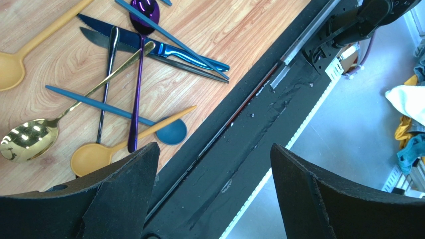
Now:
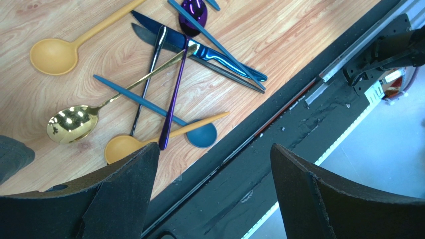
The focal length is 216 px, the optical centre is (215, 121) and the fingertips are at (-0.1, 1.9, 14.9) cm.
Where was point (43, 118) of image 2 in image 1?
out of view
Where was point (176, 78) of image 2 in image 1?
[136, 79]
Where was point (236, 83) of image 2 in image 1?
[199, 76]
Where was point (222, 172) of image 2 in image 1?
[198, 166]
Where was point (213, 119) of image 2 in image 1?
[181, 114]
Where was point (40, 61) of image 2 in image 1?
out of view
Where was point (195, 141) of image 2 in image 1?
[166, 139]
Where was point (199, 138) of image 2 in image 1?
[169, 136]
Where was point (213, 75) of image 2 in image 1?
[175, 71]
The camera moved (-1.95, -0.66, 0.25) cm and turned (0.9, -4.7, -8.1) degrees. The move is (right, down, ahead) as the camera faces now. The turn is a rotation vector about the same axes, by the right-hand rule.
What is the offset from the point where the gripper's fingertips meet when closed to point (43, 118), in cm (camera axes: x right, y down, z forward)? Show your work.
In image 1: out of view, so can't triangulate
Depth ≈ 25.3 cm
Right of the camera ≈ -20.4 cm
Down from the camera ≈ -0.4 cm
Offset = (right, down, depth) − fingertips = (-20.4, -0.4, 25.3) − (-0.1, 1.9, 14.9) = (-20.3, -2.3, 10.4) cm
Between the fingers? no
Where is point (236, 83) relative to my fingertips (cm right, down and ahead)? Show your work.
In image 1: (199, 76)
Lens distortion: small
With the camera's turn undone = (199, 76) rotated by (-0.9, 4.7, 8.1) degrees = (223, 79)
Parallax in x = 223 − 236 = -13 px
Pixels from centre = 223 − 215 = 8 px
Depth = (focal length × move right − pixels from centre × move ahead) / parallax = (216 × (-1.95) − 8 × 0.25) / (-13) = (-421.2 − 2) / (-13) = -423.2 / (-13) = 32.6 cm
Right of the camera = (x − centre x) × depth / focal length = (236 − 215) × 32.6 / 216 = 3.2 cm
Down from the camera = (y − centre y) × depth / focal length = (83 − 121) × 32.6 / 216 = -5.7 cm
Offset = (right, down, depth) − fingertips = (3.2, -5.7, 32.6) − (-0.1, 1.9, 14.9) = (3.3, -7.6, 17.7) cm
Between the fingers? no
